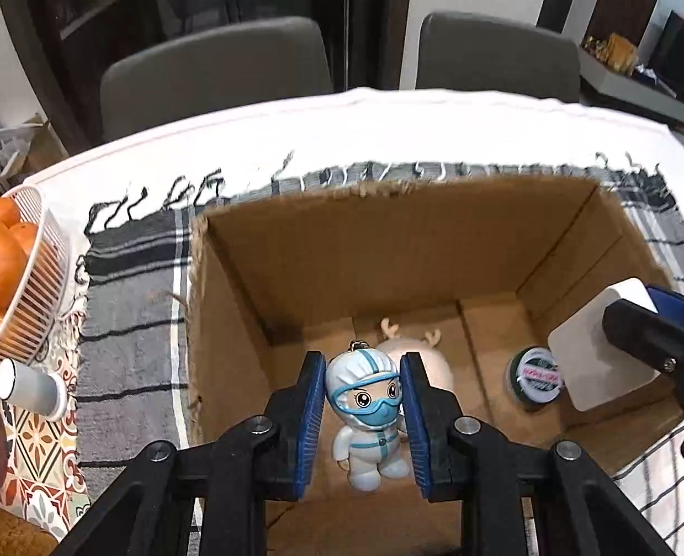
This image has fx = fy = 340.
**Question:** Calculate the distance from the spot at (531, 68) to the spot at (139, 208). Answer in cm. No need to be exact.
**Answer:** 68

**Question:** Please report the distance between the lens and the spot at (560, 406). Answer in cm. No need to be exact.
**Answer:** 22

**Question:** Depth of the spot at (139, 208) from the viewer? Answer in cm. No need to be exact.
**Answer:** 35

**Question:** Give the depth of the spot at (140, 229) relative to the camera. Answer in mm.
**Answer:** 329

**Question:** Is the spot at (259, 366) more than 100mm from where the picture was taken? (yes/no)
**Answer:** Yes.

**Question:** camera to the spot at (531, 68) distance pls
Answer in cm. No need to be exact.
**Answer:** 47

